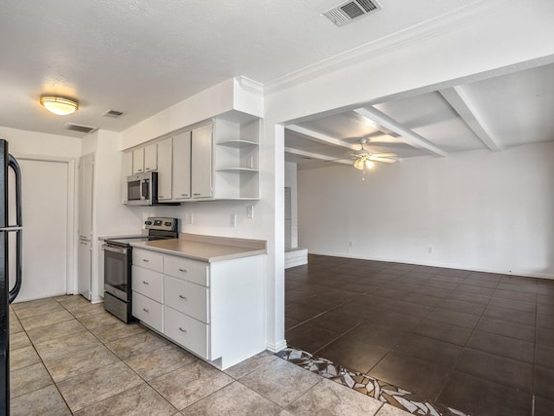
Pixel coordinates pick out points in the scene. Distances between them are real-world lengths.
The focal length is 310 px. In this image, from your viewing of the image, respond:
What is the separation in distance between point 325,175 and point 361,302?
15.8 ft

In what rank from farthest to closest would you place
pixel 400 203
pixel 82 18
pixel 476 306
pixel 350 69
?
pixel 400 203 → pixel 476 306 → pixel 350 69 → pixel 82 18

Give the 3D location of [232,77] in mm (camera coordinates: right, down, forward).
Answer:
(-386, -1127, 2728)

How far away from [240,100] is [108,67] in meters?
1.07

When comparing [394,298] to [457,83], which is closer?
[457,83]

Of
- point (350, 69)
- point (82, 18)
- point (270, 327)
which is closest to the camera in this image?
point (82, 18)

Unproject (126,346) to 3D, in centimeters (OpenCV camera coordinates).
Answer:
(-138, 127, 292)

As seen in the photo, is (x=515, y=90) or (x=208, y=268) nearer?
(x=208, y=268)

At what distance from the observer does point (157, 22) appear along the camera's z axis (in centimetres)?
193

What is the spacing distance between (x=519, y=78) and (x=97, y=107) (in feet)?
13.7

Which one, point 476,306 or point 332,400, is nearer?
point 332,400

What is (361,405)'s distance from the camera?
1994mm

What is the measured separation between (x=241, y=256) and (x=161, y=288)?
0.94m

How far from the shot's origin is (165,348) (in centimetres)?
287

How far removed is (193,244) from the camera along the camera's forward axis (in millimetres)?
3453

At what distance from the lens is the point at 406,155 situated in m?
6.66

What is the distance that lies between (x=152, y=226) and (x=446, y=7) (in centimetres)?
407

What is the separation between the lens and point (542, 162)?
543cm

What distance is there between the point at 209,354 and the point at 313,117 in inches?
81.7

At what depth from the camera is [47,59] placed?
2.41 metres

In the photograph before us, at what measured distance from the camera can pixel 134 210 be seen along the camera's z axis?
15.6ft

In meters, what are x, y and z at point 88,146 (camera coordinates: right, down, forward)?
(-2.74, -0.89, 4.65)

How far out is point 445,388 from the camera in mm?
2182
